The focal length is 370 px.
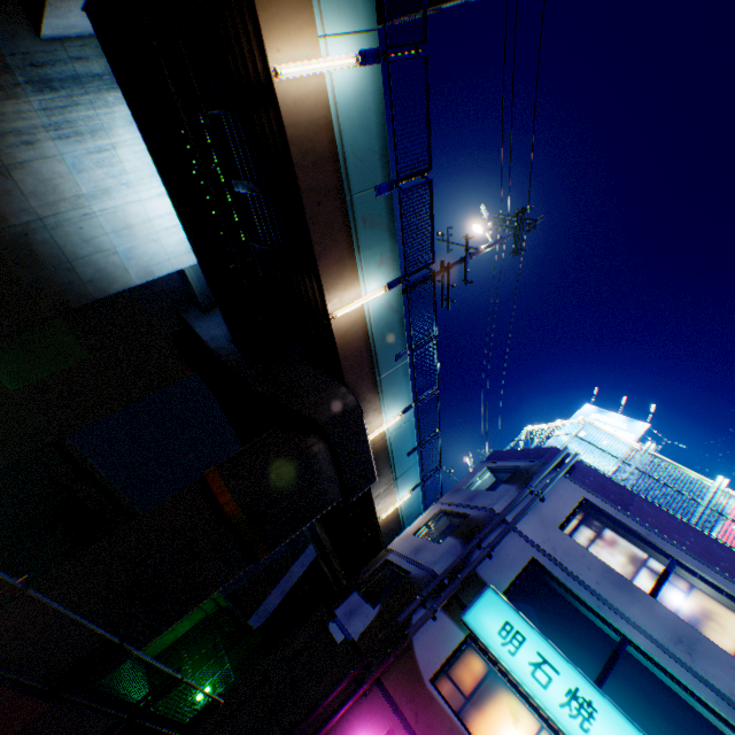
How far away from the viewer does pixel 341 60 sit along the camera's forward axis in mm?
7176

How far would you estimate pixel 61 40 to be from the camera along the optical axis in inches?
418

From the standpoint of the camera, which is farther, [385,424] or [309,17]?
[385,424]

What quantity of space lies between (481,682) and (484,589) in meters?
2.16

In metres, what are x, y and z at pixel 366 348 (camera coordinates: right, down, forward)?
(-0.02, -0.57, 11.11)

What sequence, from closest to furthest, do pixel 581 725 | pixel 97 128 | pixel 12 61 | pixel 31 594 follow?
pixel 31 594, pixel 581 725, pixel 12 61, pixel 97 128

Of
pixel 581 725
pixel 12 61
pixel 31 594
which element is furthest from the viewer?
pixel 12 61

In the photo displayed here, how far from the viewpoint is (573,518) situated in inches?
505

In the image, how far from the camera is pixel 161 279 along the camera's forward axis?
16.8 meters

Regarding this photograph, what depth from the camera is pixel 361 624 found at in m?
11.1

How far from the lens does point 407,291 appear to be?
430 inches

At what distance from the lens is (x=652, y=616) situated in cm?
990

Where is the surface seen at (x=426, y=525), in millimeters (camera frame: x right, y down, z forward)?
(2405, 6422, 14945)

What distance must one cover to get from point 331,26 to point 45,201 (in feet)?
35.8

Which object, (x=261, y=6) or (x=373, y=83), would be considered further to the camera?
(x=373, y=83)

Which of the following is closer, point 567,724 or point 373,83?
point 373,83

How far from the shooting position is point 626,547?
11875 millimetres

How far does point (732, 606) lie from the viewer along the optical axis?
10281mm

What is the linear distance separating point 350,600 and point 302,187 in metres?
12.9

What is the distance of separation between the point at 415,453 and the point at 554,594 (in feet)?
21.6

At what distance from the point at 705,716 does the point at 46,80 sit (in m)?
24.3

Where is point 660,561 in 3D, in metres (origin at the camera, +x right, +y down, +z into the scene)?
(9.13, 6.02, 11.43)

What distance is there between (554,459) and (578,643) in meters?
5.54
